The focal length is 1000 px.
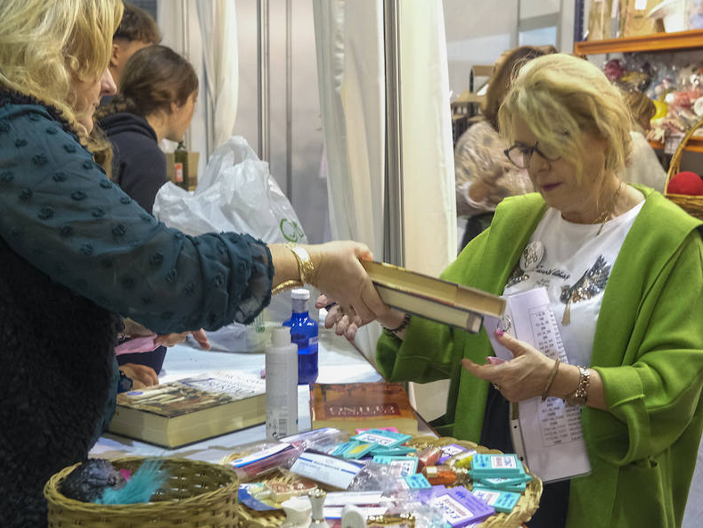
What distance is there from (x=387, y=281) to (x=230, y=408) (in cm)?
51

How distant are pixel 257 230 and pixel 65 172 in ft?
5.45

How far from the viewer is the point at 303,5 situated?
706 centimetres

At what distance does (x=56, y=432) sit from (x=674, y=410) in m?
1.13

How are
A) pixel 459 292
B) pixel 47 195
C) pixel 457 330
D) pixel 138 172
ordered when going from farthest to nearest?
pixel 138 172 > pixel 457 330 > pixel 459 292 > pixel 47 195

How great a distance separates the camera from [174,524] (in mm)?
1285

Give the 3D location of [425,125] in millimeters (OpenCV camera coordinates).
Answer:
(179, -335, 2426)

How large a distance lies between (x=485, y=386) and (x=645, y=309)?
1.26 feet

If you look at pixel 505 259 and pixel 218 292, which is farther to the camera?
pixel 505 259

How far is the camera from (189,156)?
6749 millimetres

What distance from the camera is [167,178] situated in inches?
142

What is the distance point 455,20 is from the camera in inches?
349

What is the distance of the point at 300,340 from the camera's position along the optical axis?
7.54ft

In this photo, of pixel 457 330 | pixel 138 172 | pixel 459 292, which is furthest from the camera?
pixel 138 172

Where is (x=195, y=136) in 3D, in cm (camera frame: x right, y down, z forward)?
(-131, -108, 849)

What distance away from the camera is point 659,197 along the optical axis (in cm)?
202

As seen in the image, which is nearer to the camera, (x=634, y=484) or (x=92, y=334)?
(x=92, y=334)

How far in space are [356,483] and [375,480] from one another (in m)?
0.03

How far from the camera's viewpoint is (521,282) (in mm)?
2128

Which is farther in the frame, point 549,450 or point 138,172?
point 138,172

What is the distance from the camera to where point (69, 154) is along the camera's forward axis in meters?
1.36

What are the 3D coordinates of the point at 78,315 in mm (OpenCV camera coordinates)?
(-395, 75, 1456)

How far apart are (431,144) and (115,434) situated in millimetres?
1006
